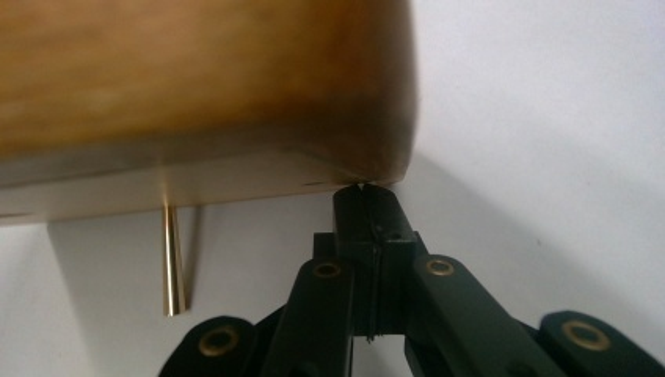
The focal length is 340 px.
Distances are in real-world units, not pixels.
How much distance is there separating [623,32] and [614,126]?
50 millimetres

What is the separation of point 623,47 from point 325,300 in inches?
6.63

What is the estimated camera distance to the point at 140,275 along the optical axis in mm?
143

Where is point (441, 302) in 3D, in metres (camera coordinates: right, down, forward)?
(0.020, 0.020, 0.061)

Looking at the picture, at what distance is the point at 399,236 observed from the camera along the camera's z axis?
0.255 ft

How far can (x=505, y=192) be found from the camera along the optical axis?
0.417 feet

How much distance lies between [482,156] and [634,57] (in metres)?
0.078

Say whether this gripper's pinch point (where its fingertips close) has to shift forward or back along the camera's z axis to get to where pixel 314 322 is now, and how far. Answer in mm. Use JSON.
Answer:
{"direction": "back", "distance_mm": 56}

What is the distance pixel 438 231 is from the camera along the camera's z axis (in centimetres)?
12.6

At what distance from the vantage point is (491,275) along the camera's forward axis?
116 millimetres

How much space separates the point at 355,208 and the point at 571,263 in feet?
0.257

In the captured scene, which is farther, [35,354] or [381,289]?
[35,354]

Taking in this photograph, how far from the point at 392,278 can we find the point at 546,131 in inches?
3.96

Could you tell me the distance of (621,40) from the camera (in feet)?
0.475

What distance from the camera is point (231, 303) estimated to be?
0.130m

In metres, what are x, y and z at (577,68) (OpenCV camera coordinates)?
(0.104, -0.051, 0.143)

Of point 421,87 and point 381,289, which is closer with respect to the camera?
point 381,289

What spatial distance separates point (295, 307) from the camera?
0.198ft

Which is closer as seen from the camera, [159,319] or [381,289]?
[381,289]

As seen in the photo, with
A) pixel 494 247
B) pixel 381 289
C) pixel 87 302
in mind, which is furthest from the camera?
pixel 87 302

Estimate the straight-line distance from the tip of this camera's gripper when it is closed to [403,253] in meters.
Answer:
0.038

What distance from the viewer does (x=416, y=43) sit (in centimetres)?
16.7

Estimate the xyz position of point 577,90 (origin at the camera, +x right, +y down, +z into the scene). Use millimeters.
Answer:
(101, -40, 139)

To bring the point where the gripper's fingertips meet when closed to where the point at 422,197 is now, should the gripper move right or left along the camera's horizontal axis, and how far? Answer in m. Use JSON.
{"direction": "right", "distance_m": 0.026}

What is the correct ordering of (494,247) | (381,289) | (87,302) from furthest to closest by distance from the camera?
(87,302) > (494,247) > (381,289)

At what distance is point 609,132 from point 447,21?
0.088 meters

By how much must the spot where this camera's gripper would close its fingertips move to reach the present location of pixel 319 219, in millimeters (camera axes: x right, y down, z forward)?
(-14, 6, 23)
